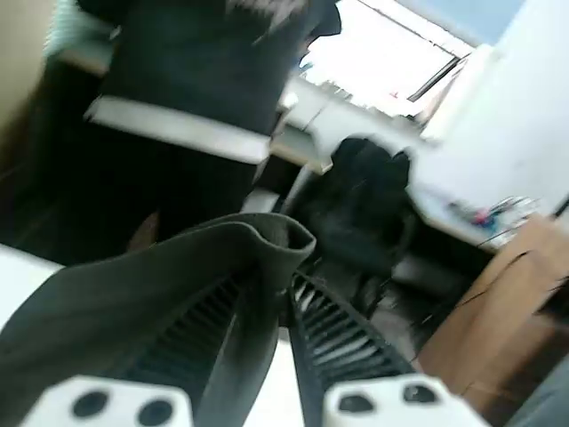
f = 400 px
Report the depth difference of the surface at (x=495, y=76) with respect to the surface at (x=121, y=165). Report lengths in metres. Roughly is fine. Digits only.
1.3
Depth to the surface at (x=446, y=28), please. Report lengths in metres. Roughly is fine. Digits only.
2.2
camera to the surface at (x=330, y=114) distance pls
Report lengths in metres. Roughly is fine. Digits only.
2.4
